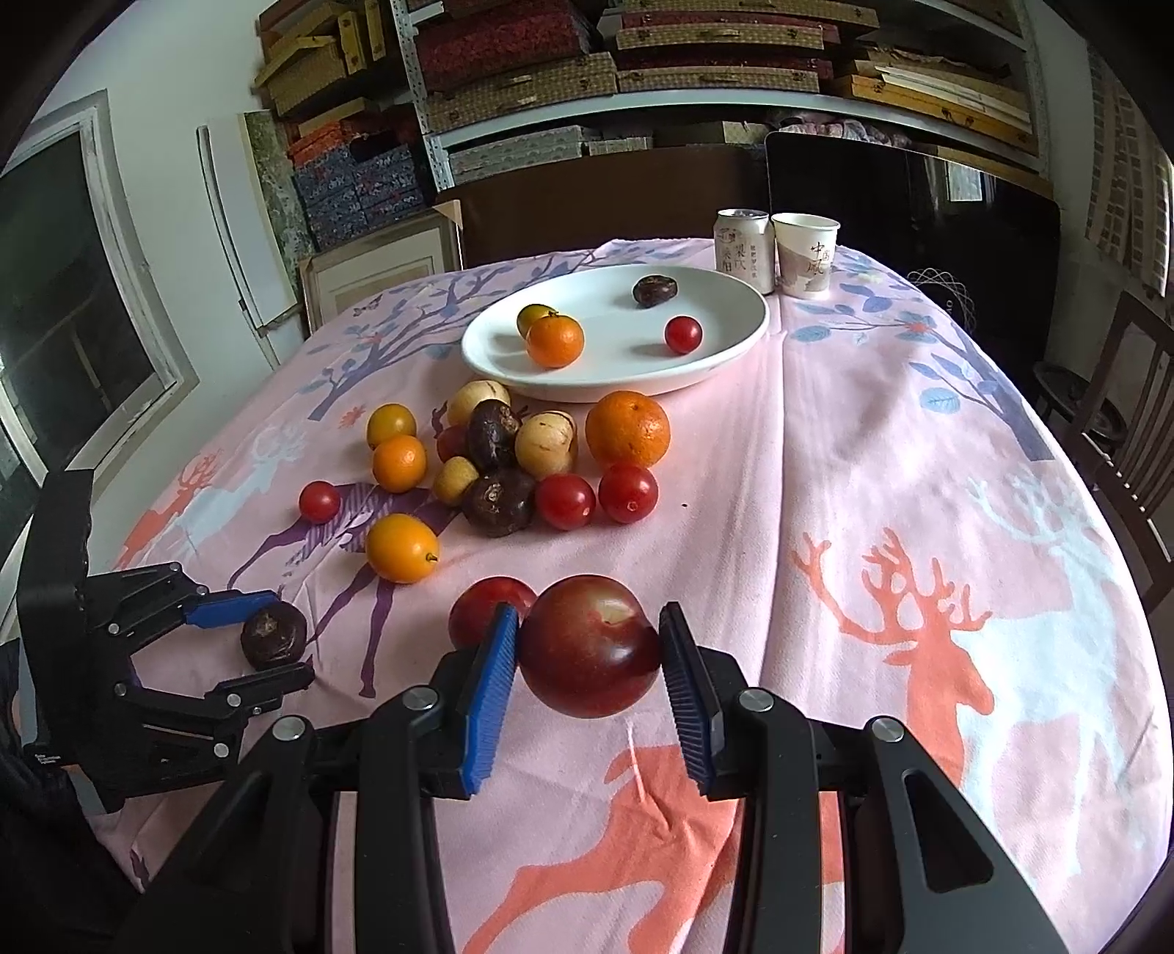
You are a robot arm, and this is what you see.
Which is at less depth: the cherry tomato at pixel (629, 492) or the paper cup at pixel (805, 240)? the cherry tomato
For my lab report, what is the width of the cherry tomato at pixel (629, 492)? about 2.9 cm
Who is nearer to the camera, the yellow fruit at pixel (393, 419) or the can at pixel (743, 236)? the yellow fruit
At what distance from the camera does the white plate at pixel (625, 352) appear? about 35.0 cm
